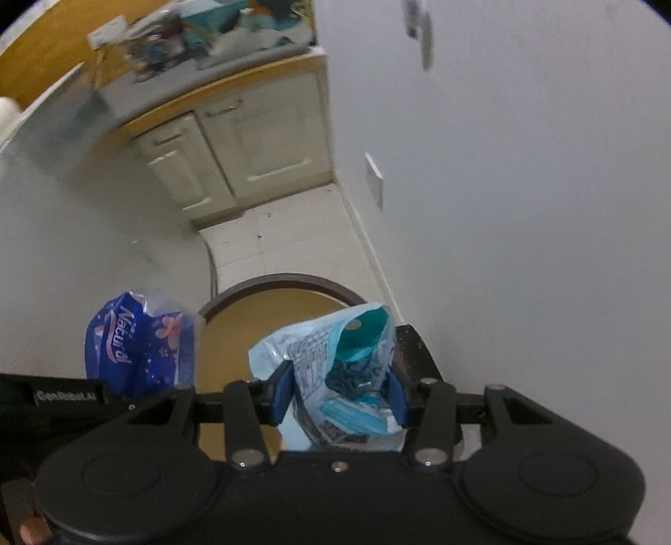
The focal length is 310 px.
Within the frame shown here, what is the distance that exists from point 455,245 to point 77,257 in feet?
1.883

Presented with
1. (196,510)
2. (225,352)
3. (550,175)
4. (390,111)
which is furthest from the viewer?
(390,111)

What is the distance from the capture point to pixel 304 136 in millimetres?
878

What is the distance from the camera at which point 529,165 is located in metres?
0.196

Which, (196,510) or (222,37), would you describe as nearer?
(196,510)

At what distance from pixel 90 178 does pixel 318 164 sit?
732mm

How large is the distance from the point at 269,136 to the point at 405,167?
57.2 centimetres

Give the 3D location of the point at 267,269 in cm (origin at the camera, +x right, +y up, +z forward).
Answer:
(-23.4, 6.7, 95.8)

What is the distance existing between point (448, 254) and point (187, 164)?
797 millimetres

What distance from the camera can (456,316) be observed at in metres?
0.442

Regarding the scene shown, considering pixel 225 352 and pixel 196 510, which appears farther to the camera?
pixel 225 352

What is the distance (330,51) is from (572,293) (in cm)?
71.4

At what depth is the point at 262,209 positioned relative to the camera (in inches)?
42.12

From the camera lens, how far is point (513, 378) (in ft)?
1.031

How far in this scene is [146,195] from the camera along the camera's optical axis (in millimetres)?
646

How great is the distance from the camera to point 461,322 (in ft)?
1.417

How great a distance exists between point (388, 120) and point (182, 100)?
22.01 inches

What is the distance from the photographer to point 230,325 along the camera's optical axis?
35.2cm

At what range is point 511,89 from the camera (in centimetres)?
17.4

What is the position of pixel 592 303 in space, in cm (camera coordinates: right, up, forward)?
(18.0, -0.9, 17.1)

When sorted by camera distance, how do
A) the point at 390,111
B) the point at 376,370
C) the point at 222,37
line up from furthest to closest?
the point at 222,37, the point at 390,111, the point at 376,370

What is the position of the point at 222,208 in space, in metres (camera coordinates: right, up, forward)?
(-0.422, 0.286, 1.011)

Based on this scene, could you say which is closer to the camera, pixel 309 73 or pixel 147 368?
pixel 147 368
